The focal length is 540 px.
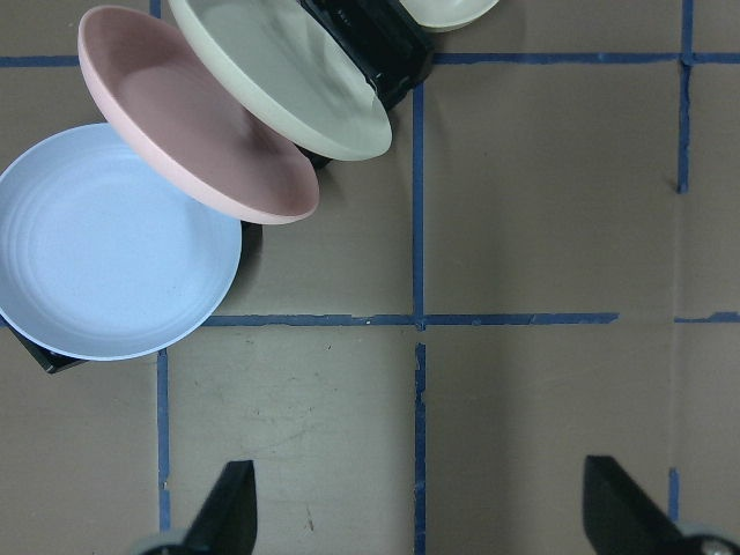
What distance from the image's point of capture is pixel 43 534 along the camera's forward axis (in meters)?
0.512

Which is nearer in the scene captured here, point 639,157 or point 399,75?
point 399,75

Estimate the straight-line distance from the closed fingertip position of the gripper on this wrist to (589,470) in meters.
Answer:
0.049

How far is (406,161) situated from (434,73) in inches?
3.33

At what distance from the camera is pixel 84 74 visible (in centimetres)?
32.2

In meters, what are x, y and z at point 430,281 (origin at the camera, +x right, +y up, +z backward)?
(0.054, -0.002, -0.503)

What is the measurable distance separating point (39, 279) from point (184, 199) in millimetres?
138

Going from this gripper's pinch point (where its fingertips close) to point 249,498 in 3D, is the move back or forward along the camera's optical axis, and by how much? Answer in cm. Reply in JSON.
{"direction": "back", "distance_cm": 1.9}

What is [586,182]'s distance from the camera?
0.499m

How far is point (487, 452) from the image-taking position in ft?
1.672

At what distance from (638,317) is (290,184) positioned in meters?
0.343

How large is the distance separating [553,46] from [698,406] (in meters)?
0.365

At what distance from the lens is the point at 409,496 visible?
0.511 meters

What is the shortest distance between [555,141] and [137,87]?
357 mm

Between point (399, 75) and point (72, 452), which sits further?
point (72, 452)

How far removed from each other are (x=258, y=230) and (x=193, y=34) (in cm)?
21.3

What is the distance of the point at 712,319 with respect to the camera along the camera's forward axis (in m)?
0.503

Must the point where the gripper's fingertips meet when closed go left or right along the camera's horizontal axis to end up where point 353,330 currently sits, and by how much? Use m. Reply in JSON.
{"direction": "left", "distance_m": 0.031}

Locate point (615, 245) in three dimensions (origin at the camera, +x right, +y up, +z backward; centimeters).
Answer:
(22.7, 3.2, -50.1)

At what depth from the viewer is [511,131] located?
498 millimetres

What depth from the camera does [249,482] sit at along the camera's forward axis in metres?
0.141

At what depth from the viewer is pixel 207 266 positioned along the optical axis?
47.3cm

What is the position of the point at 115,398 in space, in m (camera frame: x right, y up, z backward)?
(-0.245, -0.113, -0.508)

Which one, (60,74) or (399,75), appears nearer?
(399,75)

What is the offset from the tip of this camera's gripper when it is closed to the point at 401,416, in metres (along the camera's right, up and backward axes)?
(0.015, -0.073, -0.348)
